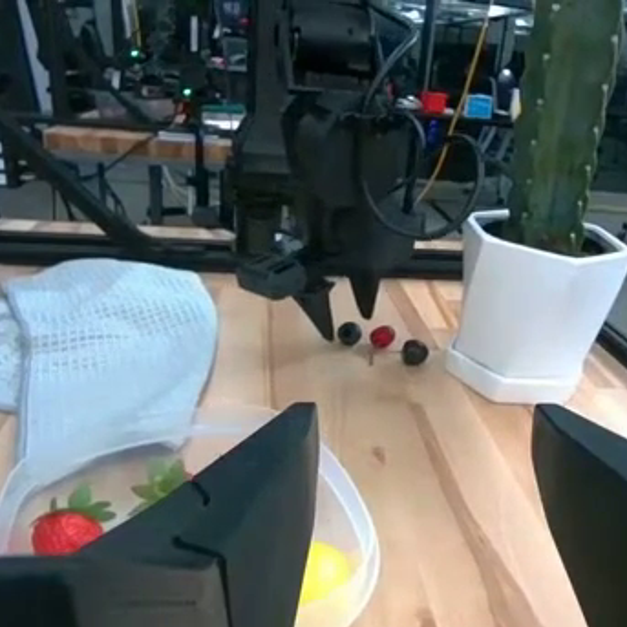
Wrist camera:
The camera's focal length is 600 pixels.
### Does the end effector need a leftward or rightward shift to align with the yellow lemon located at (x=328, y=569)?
From what I can see, left.

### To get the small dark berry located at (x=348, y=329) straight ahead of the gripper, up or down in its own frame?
The gripper should go down.

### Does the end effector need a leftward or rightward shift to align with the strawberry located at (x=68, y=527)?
From what I can see, left.

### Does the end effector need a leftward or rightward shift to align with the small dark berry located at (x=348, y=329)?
From what I can see, left.

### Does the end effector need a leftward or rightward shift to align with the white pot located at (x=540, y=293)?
From what I can see, right.

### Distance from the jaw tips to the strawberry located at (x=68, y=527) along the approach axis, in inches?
Estimated 5 inches.

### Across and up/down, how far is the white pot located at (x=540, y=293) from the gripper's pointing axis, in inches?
It's 4 inches right and 3 inches down in the gripper's frame.

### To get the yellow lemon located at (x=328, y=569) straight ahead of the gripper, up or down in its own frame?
Move the gripper down.

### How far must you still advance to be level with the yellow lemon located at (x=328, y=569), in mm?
103 millimetres forward.

